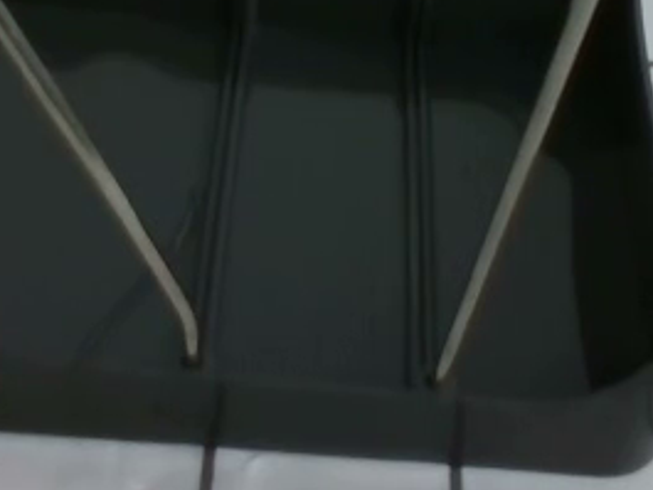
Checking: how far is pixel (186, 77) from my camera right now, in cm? ~44.3 cm
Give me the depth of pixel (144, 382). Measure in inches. ~13.1 in
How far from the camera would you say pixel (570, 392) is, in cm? ~37.0 cm
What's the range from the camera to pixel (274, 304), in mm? ~385 mm
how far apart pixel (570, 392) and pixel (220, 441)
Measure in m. ~0.087 m
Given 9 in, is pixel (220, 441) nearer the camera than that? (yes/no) no
